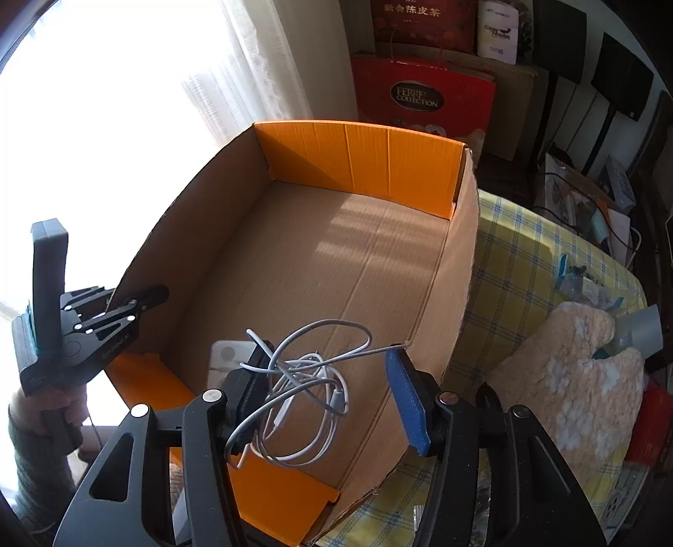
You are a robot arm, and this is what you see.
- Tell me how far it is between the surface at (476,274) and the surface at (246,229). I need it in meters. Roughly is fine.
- 0.26 m
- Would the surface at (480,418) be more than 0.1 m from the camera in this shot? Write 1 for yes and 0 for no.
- 0
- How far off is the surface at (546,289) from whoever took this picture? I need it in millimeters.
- 200 mm
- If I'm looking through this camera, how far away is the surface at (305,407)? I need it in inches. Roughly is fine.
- 8 in
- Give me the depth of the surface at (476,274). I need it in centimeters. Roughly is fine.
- 22 cm
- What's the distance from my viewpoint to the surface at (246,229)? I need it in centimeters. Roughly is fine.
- 30 cm
